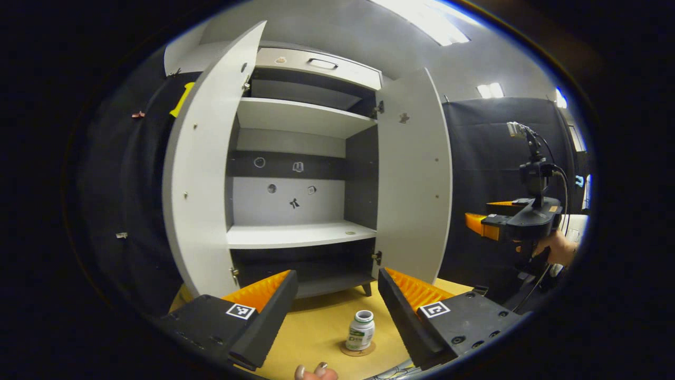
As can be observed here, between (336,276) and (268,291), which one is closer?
(268,291)

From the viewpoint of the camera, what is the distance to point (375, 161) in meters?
0.599

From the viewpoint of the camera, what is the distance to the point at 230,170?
1.660ft

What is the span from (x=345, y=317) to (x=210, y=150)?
2.205 feet

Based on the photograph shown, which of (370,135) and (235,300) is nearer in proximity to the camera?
(235,300)

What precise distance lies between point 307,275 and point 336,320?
23.3 centimetres

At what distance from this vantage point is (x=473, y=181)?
33.86 inches

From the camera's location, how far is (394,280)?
113mm

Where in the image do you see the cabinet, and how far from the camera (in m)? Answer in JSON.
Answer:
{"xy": [300, 174], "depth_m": 0.715}

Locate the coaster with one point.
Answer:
(362, 352)

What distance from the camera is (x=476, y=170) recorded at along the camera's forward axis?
832 millimetres

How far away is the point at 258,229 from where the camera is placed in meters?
0.538

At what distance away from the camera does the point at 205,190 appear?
0.744 ft

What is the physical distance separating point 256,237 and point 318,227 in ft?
0.833

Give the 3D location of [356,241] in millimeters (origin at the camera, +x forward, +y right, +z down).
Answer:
(682, 86, 237)

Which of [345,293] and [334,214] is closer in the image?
[345,293]

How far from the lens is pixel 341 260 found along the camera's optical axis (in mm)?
726

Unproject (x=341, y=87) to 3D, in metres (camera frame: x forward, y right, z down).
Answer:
(0.553, 0.020, -0.475)

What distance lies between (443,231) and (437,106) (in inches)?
14.12
